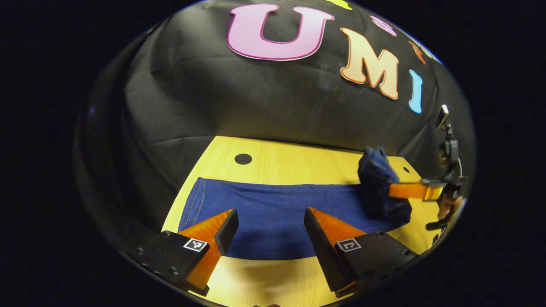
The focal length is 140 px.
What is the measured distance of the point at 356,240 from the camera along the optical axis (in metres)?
0.06

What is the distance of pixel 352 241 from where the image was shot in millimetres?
62
